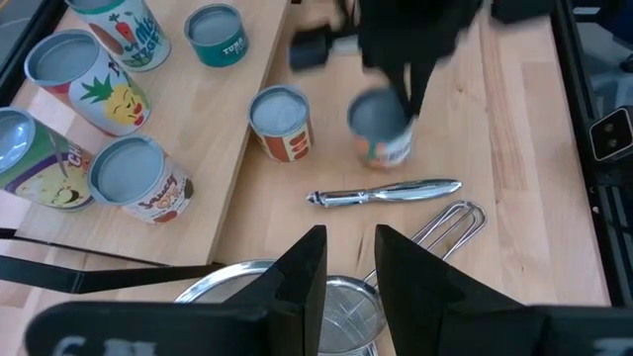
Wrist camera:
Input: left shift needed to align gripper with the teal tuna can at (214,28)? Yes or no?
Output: Yes.
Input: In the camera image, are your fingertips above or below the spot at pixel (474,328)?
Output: Above.
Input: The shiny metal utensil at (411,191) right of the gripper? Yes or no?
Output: Yes.
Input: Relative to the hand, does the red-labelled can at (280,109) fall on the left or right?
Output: Left.
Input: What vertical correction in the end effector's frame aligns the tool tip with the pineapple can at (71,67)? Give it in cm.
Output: 5.5 cm up.
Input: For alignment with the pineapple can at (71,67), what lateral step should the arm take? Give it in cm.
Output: 23.2 cm left.
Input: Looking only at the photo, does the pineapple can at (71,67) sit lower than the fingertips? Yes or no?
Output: No.
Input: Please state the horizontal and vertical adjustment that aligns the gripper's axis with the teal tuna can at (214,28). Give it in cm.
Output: 13.0 cm left and 9.6 cm up.
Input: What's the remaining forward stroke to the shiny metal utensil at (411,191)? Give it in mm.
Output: 220 mm.
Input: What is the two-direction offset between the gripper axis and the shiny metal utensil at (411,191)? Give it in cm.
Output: 8.7 cm right and 7.0 cm down.
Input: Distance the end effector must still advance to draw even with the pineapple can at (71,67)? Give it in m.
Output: 0.203 m.
